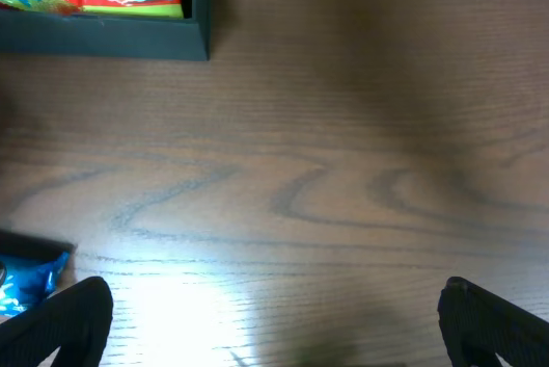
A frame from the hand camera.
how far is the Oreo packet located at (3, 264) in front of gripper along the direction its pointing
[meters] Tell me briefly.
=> About 0.12 metres, forward only.
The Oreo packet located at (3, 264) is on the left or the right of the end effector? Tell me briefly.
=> Left, I think.
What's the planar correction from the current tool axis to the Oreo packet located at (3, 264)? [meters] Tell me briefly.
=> Move 0.20 metres to the left and 0.09 metres down.
